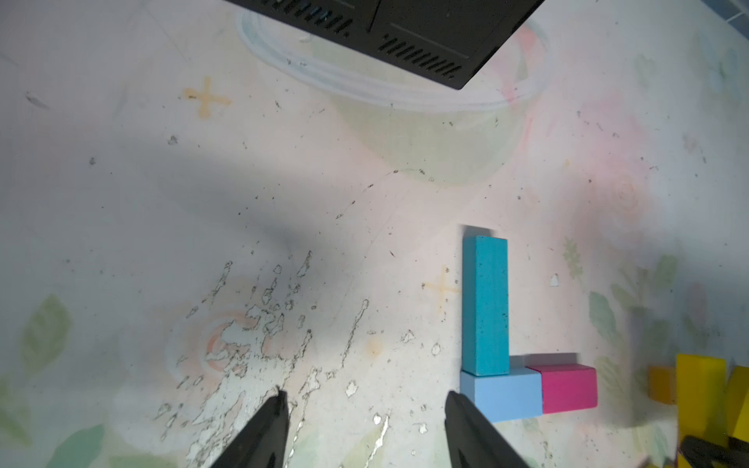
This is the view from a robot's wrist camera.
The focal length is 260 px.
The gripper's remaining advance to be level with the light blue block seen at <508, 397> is 51 mm.
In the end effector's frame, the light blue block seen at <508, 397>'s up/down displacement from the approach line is 77 mm down.
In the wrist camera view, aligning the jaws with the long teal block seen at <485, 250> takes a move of 81 mm right and 2 mm up.
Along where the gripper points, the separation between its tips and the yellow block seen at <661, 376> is 101 mm.
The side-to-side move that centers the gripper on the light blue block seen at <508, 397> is 94 mm right.
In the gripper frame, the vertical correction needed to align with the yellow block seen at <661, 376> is 121 mm down.
